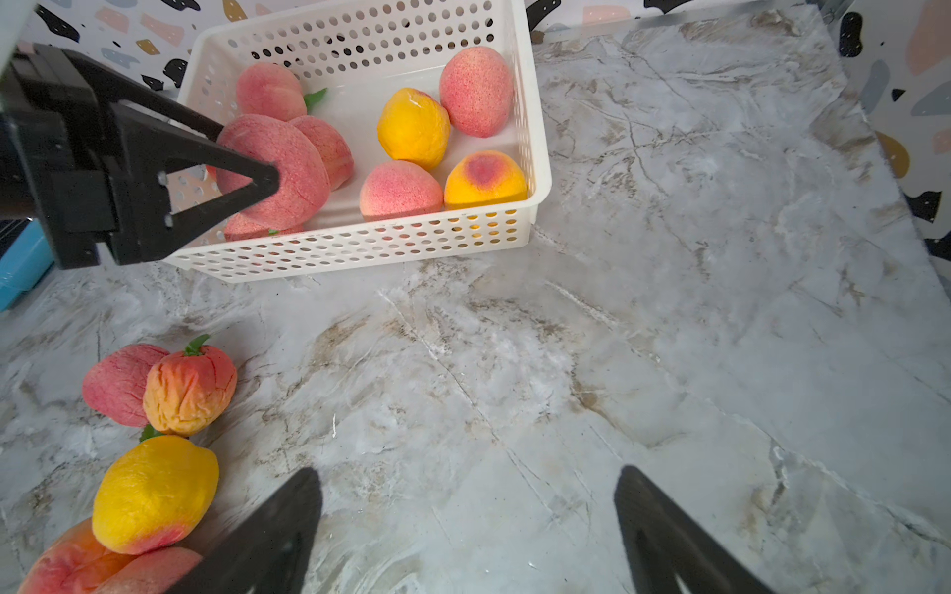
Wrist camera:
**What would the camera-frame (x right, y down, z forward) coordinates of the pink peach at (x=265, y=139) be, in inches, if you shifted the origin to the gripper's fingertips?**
(-5.4, -5.9, 5.1)

